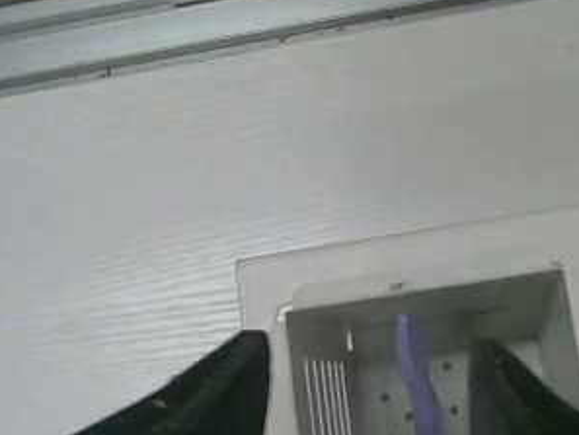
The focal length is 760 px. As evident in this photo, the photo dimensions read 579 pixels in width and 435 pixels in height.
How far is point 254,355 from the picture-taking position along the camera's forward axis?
136 millimetres

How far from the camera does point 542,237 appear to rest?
0.629ft

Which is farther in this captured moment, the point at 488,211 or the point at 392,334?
the point at 488,211

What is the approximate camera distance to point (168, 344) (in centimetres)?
34.2

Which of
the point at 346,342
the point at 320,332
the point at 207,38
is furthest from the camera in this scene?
the point at 207,38

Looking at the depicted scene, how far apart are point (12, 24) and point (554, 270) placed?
12.51 inches

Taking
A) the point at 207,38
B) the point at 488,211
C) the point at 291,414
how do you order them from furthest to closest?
the point at 207,38 → the point at 488,211 → the point at 291,414

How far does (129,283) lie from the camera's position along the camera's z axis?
13.89 inches

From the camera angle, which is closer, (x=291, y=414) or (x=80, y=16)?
(x=291, y=414)

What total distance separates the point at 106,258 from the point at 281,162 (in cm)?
9.0

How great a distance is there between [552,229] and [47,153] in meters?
0.259

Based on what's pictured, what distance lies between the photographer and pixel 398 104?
0.345m

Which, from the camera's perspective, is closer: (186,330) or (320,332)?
(320,332)

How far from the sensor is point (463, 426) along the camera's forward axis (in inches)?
11.21

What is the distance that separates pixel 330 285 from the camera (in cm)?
20.1

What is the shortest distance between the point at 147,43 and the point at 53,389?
0.169 meters

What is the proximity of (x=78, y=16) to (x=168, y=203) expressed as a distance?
11.7 centimetres

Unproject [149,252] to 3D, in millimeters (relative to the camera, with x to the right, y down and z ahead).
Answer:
(-62, 16, 354)

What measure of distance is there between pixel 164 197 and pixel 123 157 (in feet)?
0.094

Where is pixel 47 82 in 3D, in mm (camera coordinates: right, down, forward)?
(-116, -65, 394)

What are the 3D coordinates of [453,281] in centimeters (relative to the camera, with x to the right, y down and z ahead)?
(4.3, 1.7, 19.4)

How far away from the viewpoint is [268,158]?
1.155 feet

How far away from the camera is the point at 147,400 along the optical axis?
0.107m
